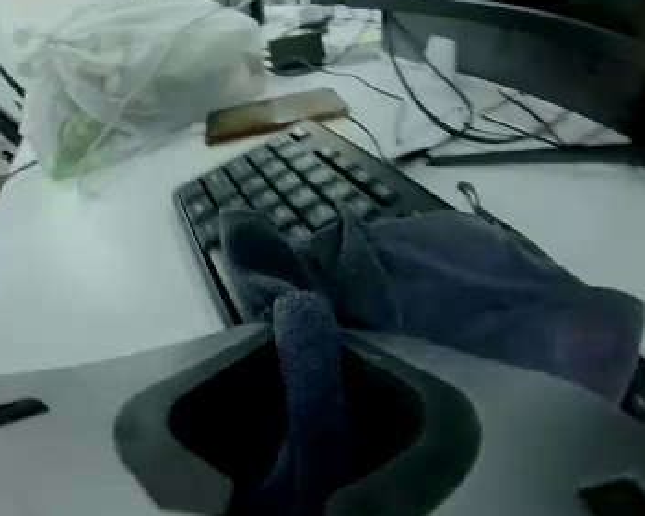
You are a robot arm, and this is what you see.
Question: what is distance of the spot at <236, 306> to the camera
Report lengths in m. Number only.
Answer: 0.138

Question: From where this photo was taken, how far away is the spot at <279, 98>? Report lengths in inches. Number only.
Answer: 11.1

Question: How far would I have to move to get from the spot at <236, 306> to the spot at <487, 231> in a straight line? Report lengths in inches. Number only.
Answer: 5.3

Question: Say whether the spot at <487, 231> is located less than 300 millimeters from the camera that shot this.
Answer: Yes

